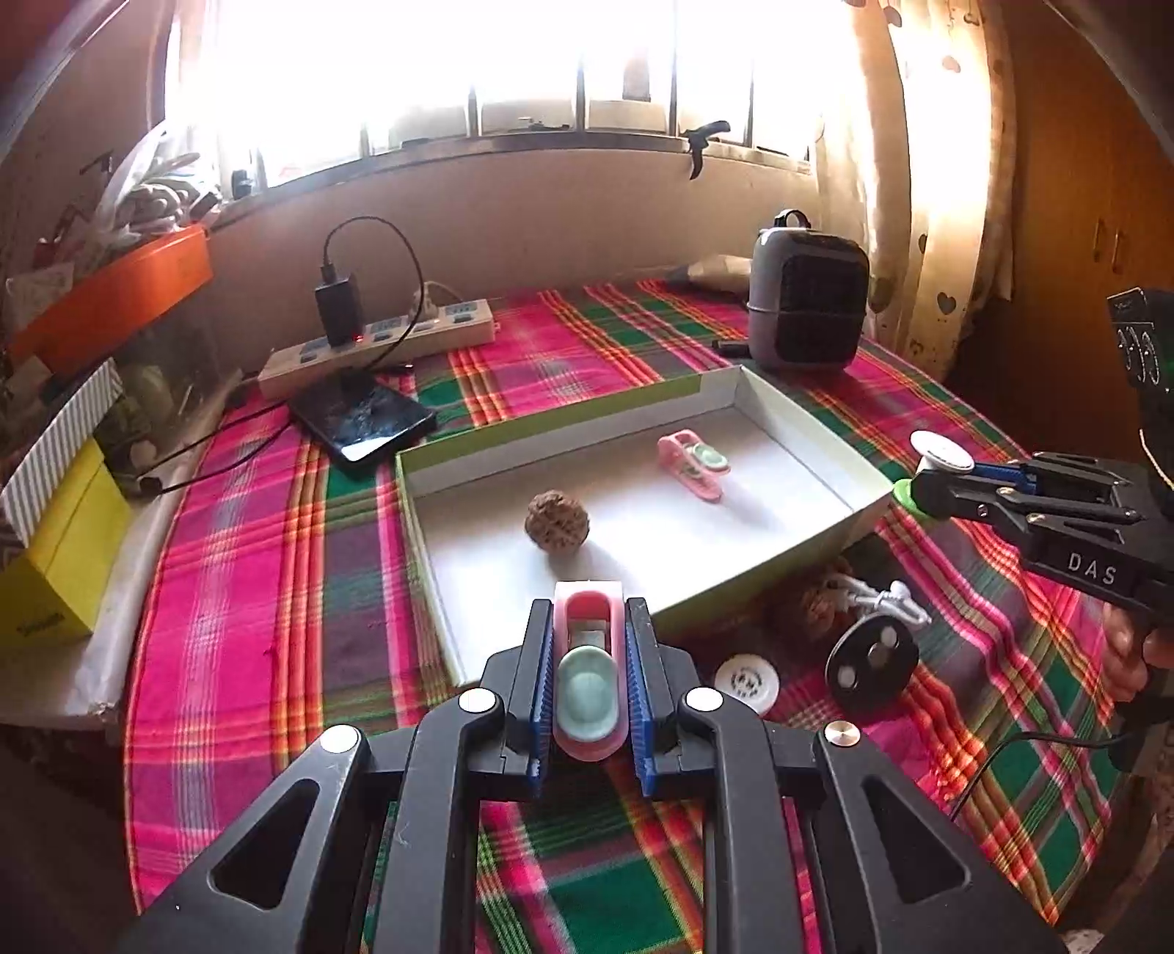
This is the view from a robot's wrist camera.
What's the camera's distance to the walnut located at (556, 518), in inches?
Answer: 8.4 in
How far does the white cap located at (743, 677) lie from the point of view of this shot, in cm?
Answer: 16.0 cm
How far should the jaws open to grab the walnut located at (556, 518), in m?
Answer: 0.031 m
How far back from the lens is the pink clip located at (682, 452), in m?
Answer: 0.258 m
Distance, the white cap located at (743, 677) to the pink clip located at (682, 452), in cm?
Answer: 13.8 cm
